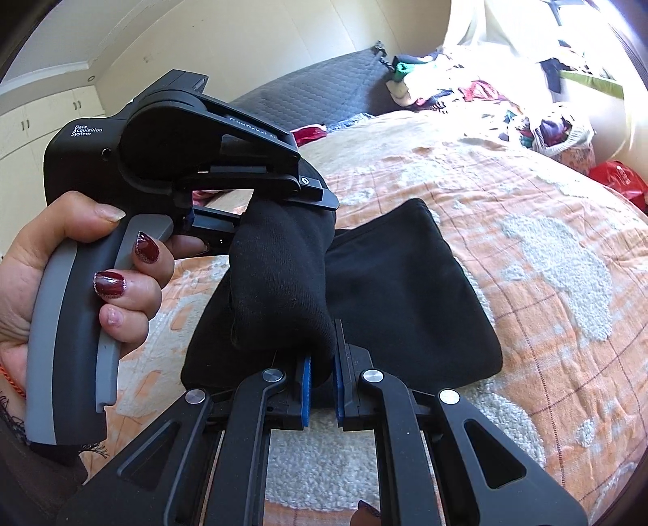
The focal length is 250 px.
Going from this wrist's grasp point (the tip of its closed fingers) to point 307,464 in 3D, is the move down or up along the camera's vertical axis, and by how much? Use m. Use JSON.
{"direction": "down", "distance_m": 0.093}

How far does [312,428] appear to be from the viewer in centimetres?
14.4

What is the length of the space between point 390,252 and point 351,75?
2.00 m

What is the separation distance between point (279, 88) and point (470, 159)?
1900 mm

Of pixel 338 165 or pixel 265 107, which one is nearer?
pixel 338 165

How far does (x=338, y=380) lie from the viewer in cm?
7.5

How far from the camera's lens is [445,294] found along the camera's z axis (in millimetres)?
168

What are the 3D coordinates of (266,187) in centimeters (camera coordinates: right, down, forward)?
(-3.0, -4.2, 12.7)

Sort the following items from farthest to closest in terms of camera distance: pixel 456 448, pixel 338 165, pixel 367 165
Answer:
1. pixel 338 165
2. pixel 367 165
3. pixel 456 448

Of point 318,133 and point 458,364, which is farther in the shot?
point 318,133

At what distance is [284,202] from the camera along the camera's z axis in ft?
0.44

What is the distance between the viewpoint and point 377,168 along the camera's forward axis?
54.8cm

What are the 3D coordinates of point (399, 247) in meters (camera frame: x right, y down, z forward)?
(0.076, -0.018, 0.235)

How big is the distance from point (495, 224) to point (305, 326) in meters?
0.26

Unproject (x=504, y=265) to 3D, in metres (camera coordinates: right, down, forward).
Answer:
(0.167, 0.000, 0.183)

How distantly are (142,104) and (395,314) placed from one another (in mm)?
196

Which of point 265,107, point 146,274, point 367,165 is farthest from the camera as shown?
point 265,107

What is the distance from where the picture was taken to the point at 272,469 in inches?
4.90

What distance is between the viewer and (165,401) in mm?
203

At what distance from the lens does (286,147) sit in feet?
0.36

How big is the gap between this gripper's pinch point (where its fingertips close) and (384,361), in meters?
0.05

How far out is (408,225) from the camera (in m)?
0.25

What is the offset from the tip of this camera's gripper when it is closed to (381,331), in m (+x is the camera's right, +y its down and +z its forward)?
(0.042, 0.011, 0.042)

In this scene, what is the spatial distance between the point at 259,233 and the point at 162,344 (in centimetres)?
31.2

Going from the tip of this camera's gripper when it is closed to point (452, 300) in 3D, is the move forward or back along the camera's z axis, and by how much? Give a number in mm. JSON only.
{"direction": "forward", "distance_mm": 32}

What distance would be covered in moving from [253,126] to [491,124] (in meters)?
1.73

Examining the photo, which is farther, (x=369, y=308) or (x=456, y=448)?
(x=369, y=308)
